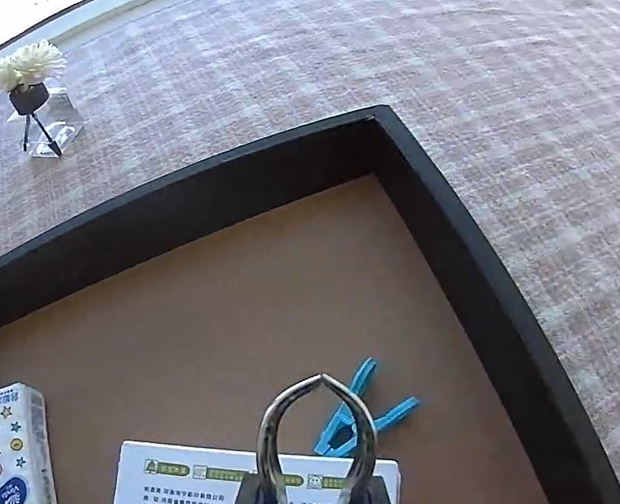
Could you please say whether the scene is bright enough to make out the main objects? Yes, the scene is brightly lit, and the main objects are easy to make out.
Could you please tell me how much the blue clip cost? I'm sorry, but the photo can't tell me what the blue clip cost.
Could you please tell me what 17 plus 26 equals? 17 plus 26 equals 43.
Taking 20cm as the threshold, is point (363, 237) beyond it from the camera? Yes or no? Yes.
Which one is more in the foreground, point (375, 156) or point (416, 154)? point (416, 154)
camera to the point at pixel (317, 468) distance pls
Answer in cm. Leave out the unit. 17.8
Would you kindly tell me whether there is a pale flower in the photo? Yes, there is a pale flower near the upper left.
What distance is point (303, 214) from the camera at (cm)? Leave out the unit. 29.5
